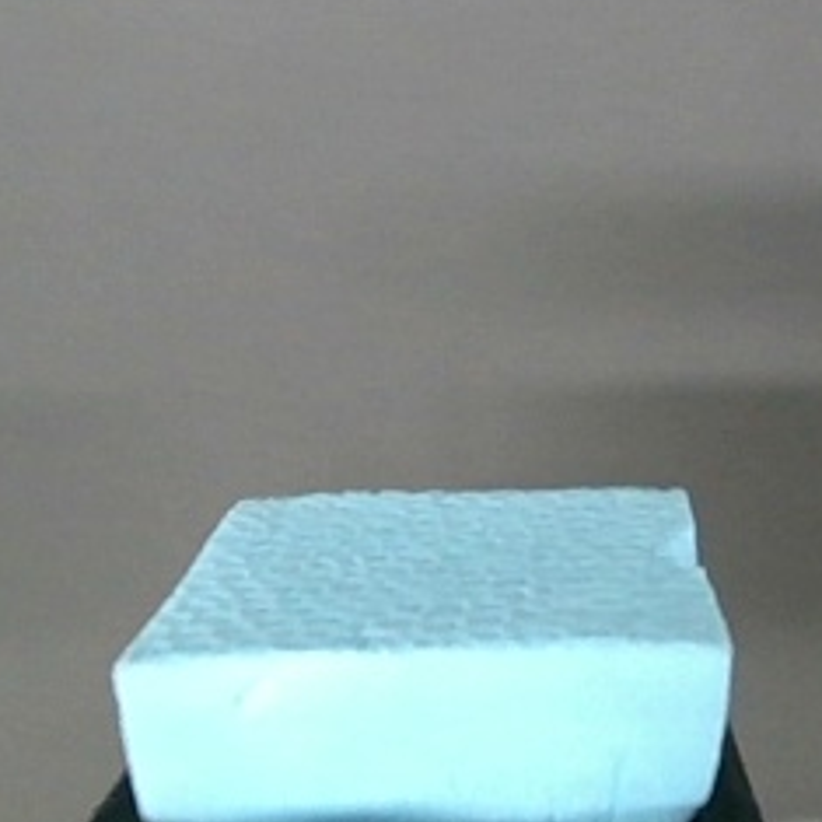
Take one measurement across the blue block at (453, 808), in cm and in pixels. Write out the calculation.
Actual size ≈ 5.3 cm
Edge pixels: (141, 808), (694, 808)
Size in pixels = 694 − 141 = 553 px
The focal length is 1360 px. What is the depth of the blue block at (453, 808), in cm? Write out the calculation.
Distance = focal length × actual size ÷ size in pixels = 1360 × 5.3 ÷ 553 = 13.0 cm
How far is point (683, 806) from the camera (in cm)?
12.9
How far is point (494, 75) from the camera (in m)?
0.340
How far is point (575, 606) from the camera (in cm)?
13.9
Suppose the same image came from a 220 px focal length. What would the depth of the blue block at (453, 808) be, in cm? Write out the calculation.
Distance = focal length × actual size ÷ size in pixels = 220 × 5.3 ÷ 553 = 2.1 cm
